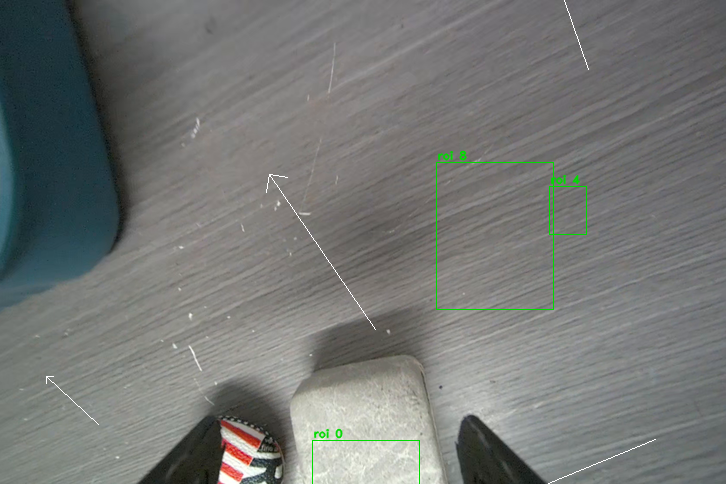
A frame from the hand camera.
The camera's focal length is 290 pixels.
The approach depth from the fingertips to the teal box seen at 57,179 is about 80 mm.
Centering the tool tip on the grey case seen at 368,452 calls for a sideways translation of 10 mm right.
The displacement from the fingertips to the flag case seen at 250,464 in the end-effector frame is 50 mm left, 67 mm down and 29 mm forward.
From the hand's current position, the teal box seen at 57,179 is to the left.
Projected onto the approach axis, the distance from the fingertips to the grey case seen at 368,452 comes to 21 mm.
